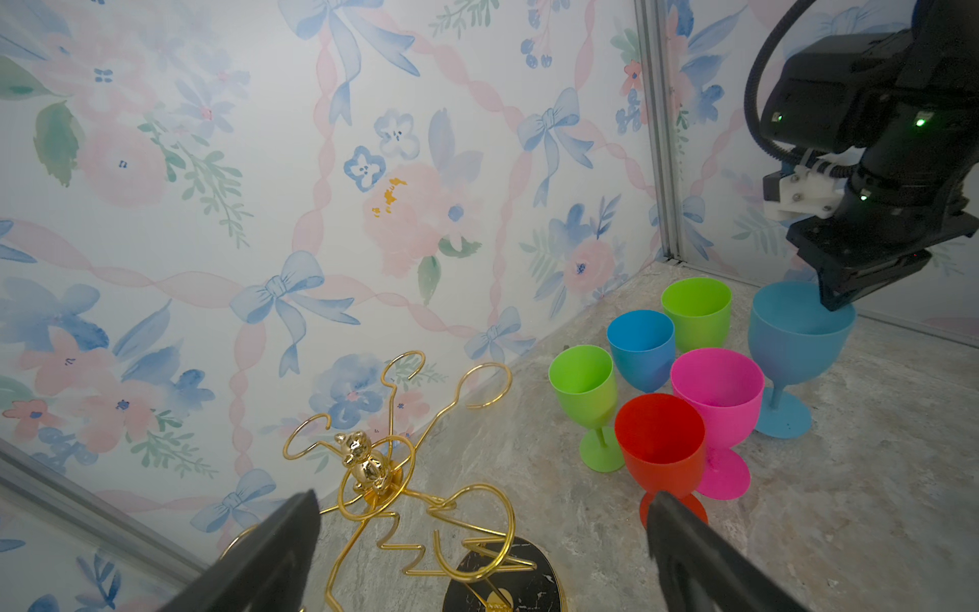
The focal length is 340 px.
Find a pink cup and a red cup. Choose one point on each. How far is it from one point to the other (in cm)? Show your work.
Pink cup: at (715, 377), depth: about 40.7 cm
Red cup: at (661, 432), depth: about 39.2 cm
Offset in the image plane: about 9.2 cm
Depth offset = 40.7 - 39.2 = 1.5 cm
Total distance = sqrt(offset in the image plane^2 + depth offset^2) = sqrt(9.2^2 + 1.5^2) = 9.3 cm
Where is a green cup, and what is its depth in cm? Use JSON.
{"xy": [695, 298], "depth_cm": 50.3}
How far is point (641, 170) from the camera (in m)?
0.779
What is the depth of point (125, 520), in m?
0.555
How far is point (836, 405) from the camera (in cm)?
45.6
